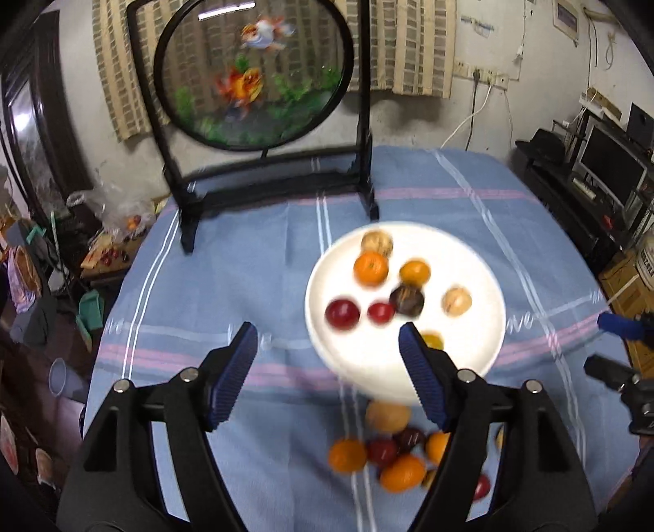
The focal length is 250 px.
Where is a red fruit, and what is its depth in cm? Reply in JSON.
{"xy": [342, 314], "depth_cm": 26.6}
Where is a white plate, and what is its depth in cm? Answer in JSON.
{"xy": [482, 348], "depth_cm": 24.3}
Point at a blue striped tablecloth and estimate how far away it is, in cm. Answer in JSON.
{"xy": [254, 254], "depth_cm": 37.9}
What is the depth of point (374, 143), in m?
1.041
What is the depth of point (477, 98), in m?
0.822
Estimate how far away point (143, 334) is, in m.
0.280
